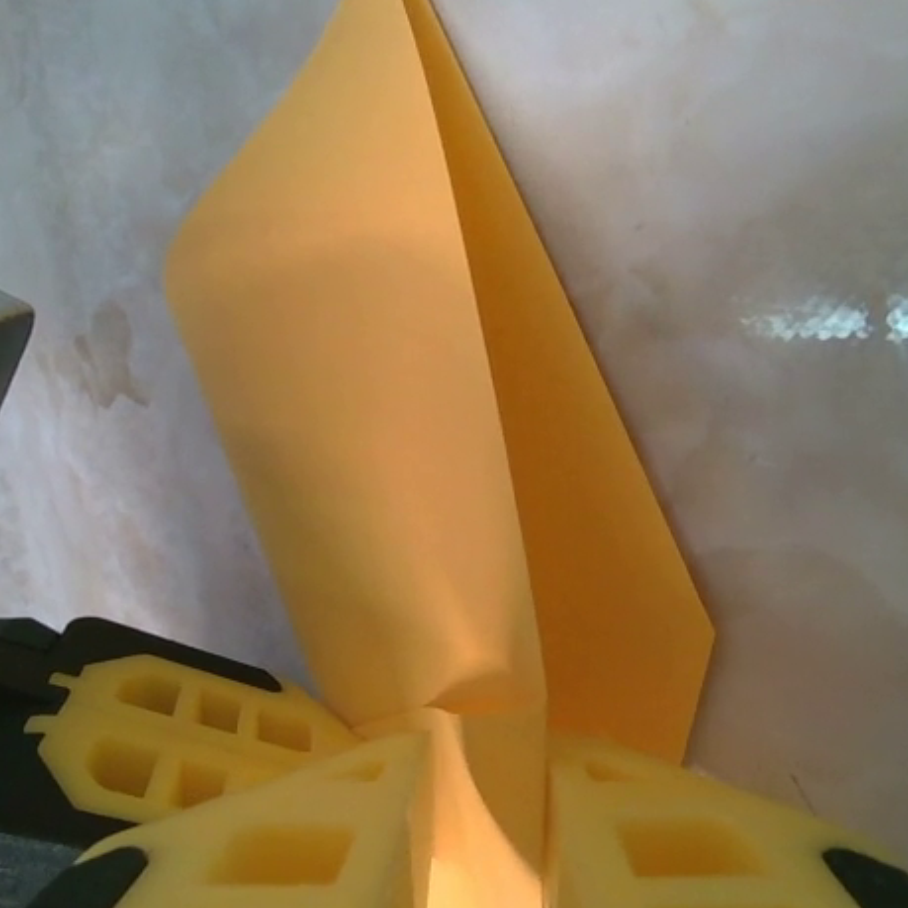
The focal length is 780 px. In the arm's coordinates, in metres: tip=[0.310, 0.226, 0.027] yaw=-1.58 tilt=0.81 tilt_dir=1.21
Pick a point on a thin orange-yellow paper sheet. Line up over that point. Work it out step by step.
Thin orange-yellow paper sheet: at (475, 558)
Where the gripper would land: (568, 721)
Offset right in the image ≈ -0.016 m
Offset up in the image ≈ 0.019 m
Image right, in the arm's axes = (cos(yaw), sin(yaw)) = (cos(-1.58), sin(-1.58)) = (-0.009, -1.000)
Image up, in the arm's axes = (-sin(yaw), cos(yaw)) = (1.000, -0.009)
Move = offset right × image right + offset up × image up = -0.016 × (-0.009, -1.000) + 0.019 × (1.000, -0.009) = (0.019, 0.016) m
Target = tip + move = (0.310, 0.226) + (0.019, 0.016) = (0.329, 0.242) m
Length of the move = √(0.019² + 0.016²) = 0.025 m
Lined up before moving (within 0.02 m)? 0.025 ≥ 0.02, so no
